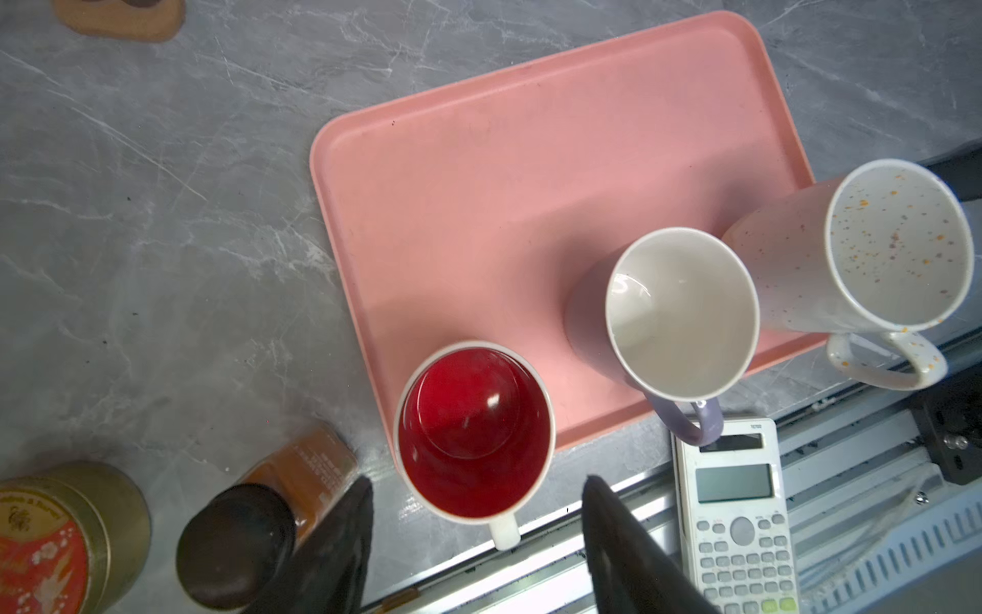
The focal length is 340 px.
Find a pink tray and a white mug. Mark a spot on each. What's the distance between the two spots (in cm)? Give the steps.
Pink tray: pixel (489, 182), depth ≈ 27.2 cm
White mug: pixel (663, 312), depth ≈ 25.3 cm
Difference in the image plane ≈ 15.9 cm
Depth difference = 27.2 − 25.3 = 1.9 cm
Straight-line distance = √(difference in the image plane² + depth difference²) = √(15.9² + 1.9²) = 16.0 cm
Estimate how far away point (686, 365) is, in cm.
21.3
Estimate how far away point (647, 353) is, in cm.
25.0
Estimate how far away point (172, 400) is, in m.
0.24
